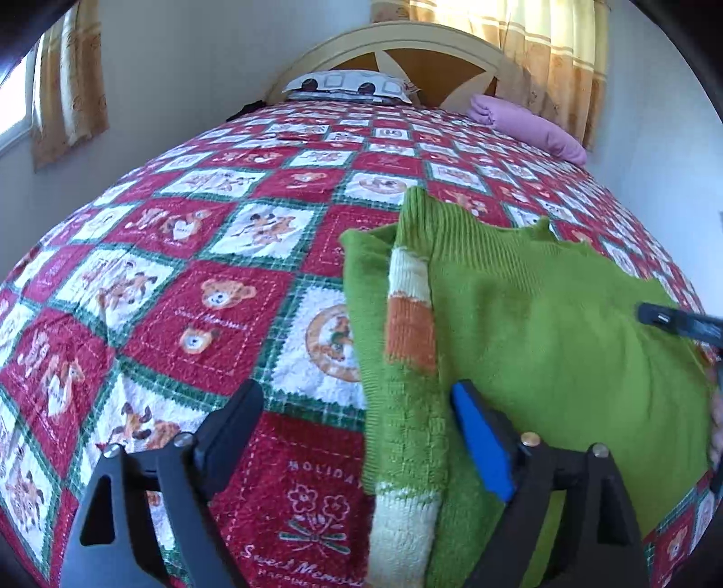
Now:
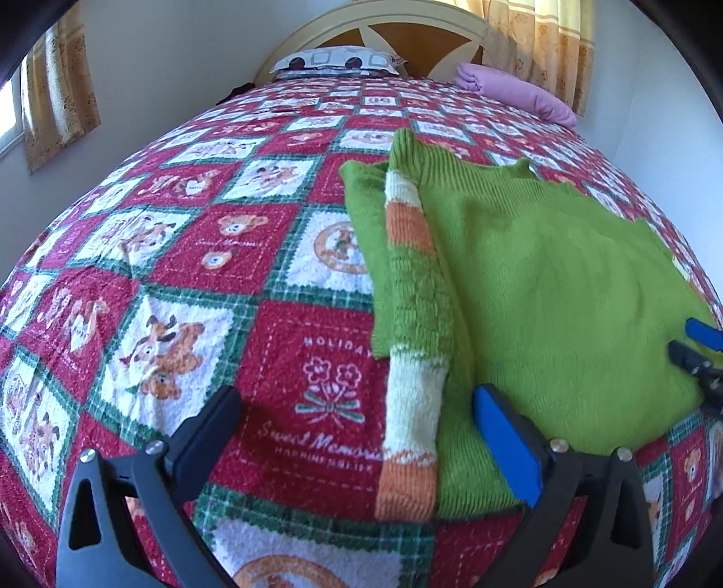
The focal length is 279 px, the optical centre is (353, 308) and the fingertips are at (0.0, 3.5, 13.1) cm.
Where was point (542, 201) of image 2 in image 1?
[561, 270]
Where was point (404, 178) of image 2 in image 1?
[412, 257]
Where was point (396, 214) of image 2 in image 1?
[396, 316]
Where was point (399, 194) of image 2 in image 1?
[404, 283]
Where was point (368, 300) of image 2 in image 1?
[363, 418]
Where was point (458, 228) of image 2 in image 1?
[469, 324]
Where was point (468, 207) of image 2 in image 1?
[483, 292]
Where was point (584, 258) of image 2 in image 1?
[602, 348]
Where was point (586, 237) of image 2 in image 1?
[603, 319]
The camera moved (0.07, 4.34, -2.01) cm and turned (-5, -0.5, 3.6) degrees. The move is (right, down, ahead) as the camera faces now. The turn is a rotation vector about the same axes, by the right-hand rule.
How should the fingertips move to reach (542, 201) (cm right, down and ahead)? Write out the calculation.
Match in image 1: (561, 270)
Lens distortion: too large to triangulate
Depth ~ 21.7 cm
Right of the camera ~ 19.1 cm
Down from the camera ~ -10.8 cm
Offset = (right, down, depth) - fingertips = (19.1, -10.8, 21.7) - (0.0, 3.5, 13.1) = (19.1, -14.3, 8.6) cm
Would the fingertips close on that exact spot? no
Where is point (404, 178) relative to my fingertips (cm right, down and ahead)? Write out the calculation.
Match in image 1: (412, 257)
Lens distortion: too large to triangulate
Depth ~ 17.0 cm
Right of the camera ~ 3.4 cm
Down from the camera ~ -8.7 cm
Offset = (right, down, depth) - fingertips = (3.4, -8.7, 17.0) - (0.0, 3.5, 13.1) = (3.4, -12.2, 3.9) cm
Would the fingertips close on that exact spot? no
